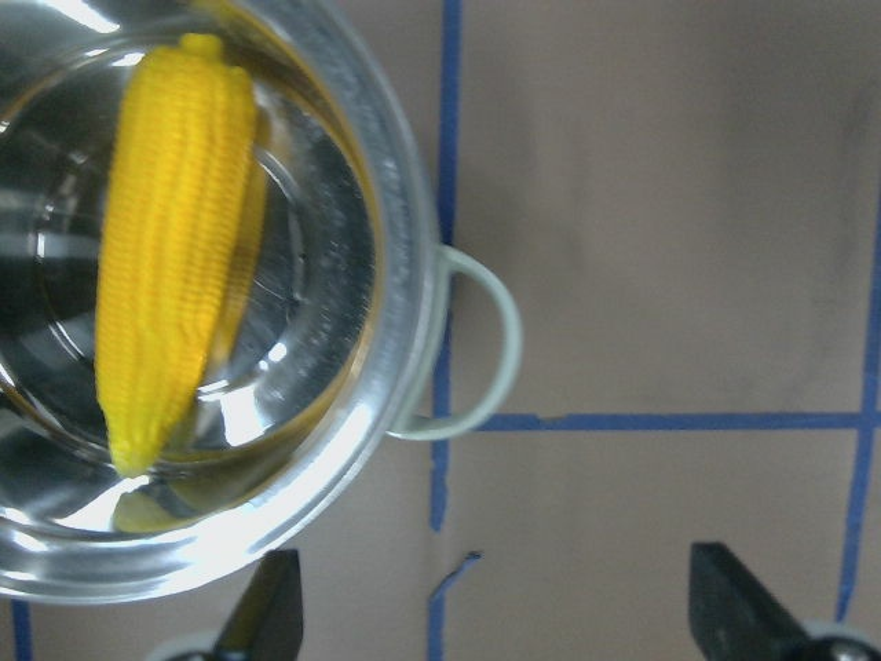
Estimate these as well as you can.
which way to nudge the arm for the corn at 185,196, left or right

left

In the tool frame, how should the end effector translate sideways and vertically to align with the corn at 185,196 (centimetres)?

11 left / 10 up

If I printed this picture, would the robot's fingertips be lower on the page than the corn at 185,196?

yes

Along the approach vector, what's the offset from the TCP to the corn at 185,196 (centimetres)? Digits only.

10

